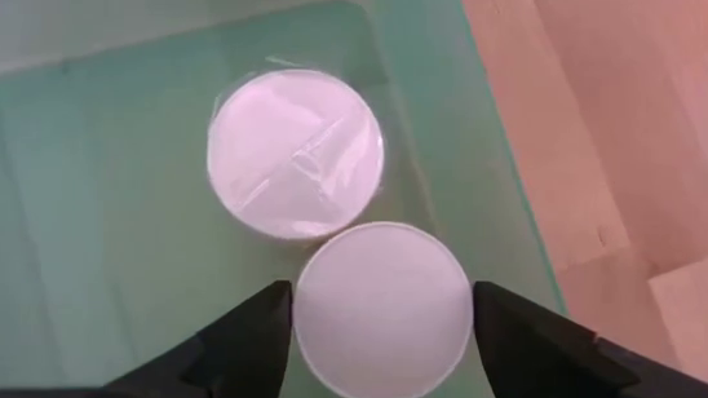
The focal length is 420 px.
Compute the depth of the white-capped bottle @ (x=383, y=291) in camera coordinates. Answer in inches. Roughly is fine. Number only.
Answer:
4
